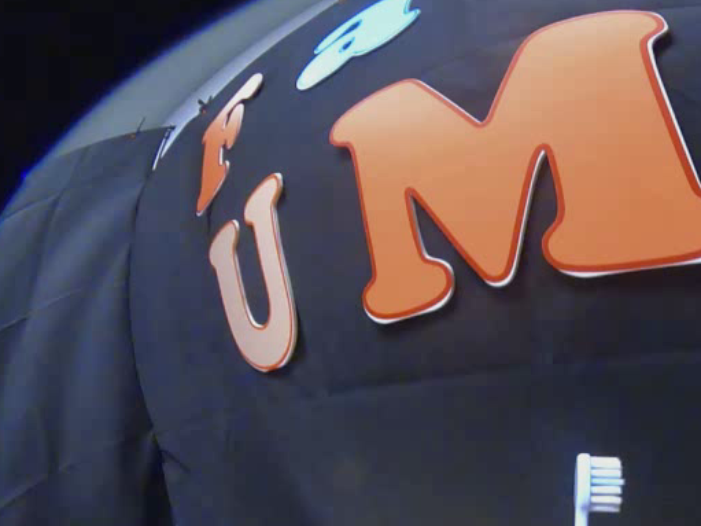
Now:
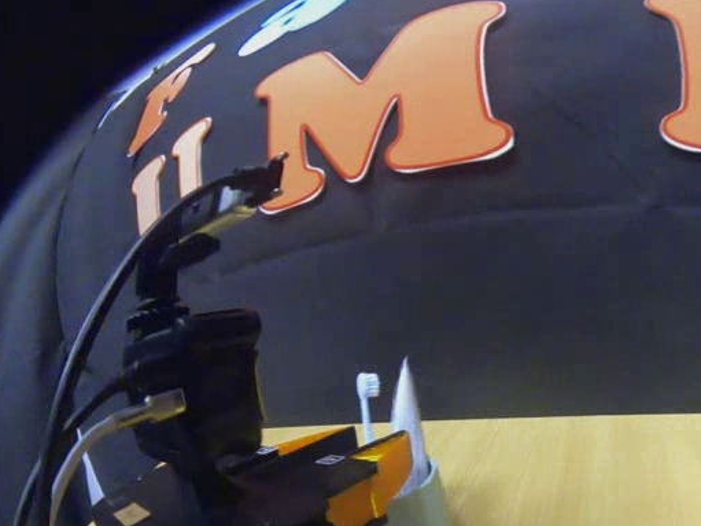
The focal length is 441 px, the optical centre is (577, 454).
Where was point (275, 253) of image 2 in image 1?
[397, 377]
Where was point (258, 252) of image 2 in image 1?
[374, 371]
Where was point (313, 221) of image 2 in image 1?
[444, 341]
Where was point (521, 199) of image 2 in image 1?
out of view
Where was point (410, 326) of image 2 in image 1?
hidden
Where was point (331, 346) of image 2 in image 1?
[484, 503]
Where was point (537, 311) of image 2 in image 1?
out of view
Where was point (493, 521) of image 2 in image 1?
out of view
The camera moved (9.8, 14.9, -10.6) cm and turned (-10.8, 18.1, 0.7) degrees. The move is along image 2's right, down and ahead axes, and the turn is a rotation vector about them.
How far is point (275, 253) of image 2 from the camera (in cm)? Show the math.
In image 1: (397, 377)
Lens distortion: too large to triangulate
Depth by eye: about 43.4 cm
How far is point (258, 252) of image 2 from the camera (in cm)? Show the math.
In image 1: (374, 371)
Lens distortion: too large to triangulate
Depth by eye: about 43.0 cm
